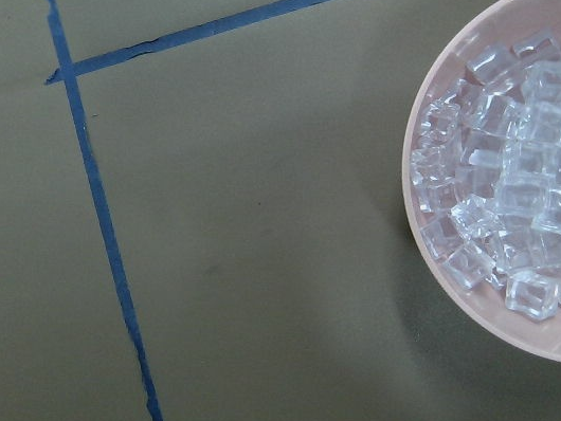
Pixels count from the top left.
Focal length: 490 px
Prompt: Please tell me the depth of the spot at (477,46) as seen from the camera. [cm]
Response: 28.5cm

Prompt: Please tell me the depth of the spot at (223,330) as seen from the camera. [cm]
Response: 36.0cm

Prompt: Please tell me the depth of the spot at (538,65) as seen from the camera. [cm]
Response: 29.4cm

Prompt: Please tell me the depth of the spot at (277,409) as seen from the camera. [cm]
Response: 35.9cm

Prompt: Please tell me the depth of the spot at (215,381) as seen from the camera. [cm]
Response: 36.1cm

